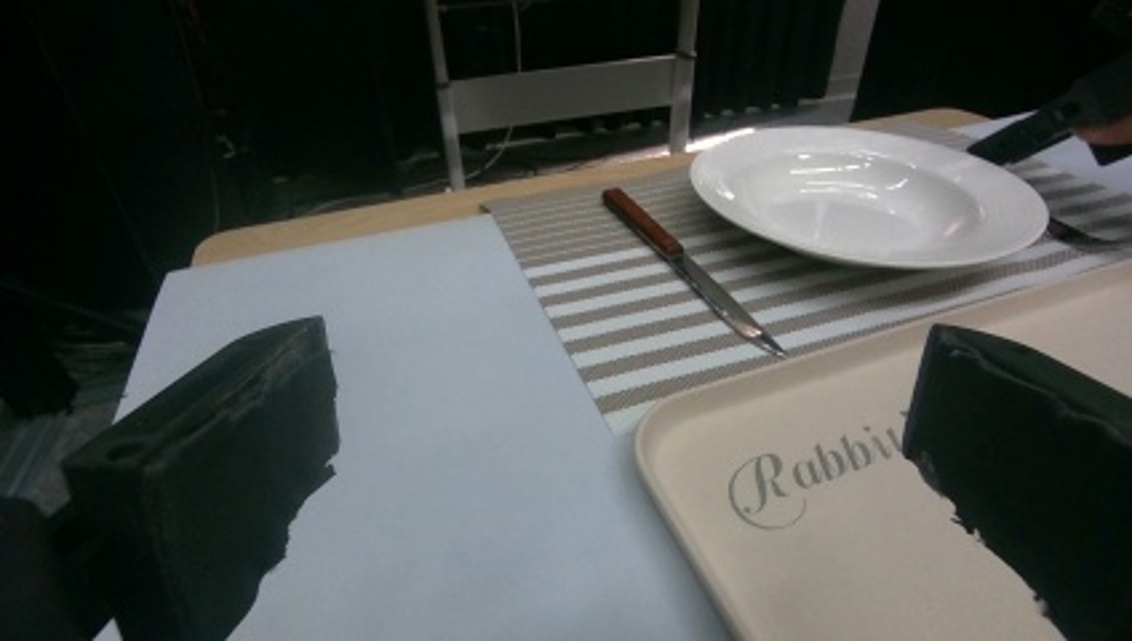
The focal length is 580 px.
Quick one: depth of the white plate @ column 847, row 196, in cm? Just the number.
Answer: 42.4
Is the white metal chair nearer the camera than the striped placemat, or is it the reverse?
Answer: striped placemat
